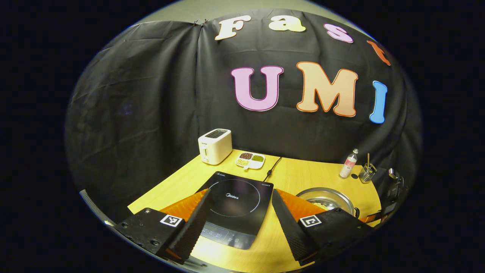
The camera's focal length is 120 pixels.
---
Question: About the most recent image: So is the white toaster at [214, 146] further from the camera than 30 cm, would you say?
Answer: yes

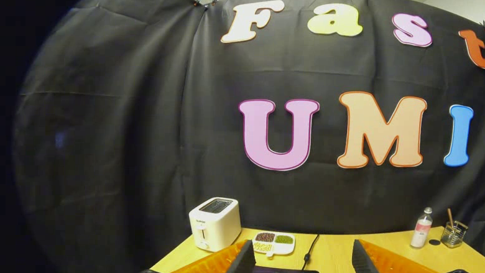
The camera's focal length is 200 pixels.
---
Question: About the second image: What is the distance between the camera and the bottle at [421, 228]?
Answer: 38.4 cm

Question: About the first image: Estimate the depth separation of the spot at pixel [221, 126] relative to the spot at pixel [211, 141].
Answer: 20.6 cm

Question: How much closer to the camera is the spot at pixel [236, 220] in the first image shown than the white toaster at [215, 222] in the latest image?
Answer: 27.6 cm

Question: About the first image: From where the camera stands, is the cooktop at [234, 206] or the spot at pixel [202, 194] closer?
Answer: the spot at pixel [202, 194]

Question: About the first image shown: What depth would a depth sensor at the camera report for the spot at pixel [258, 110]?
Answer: 64.2 cm

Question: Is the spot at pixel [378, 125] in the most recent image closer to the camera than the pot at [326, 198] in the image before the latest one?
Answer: no

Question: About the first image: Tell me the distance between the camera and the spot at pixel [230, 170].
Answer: 59.5 cm

